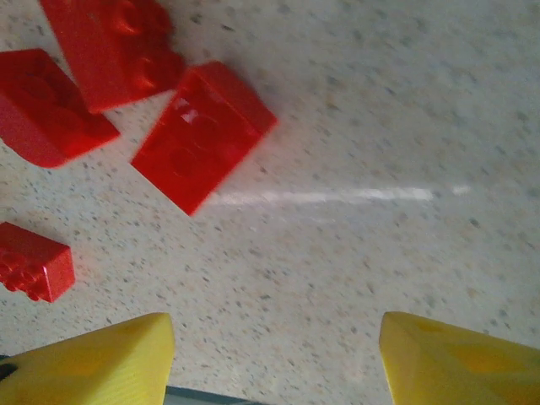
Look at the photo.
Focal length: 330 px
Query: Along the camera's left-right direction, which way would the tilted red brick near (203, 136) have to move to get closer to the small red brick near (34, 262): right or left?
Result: left
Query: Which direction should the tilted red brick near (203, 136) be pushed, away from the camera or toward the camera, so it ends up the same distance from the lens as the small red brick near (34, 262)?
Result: away from the camera
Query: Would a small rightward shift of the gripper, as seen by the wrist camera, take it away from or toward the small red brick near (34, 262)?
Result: away from
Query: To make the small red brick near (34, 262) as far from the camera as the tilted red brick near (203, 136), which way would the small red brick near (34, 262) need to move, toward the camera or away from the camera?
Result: toward the camera
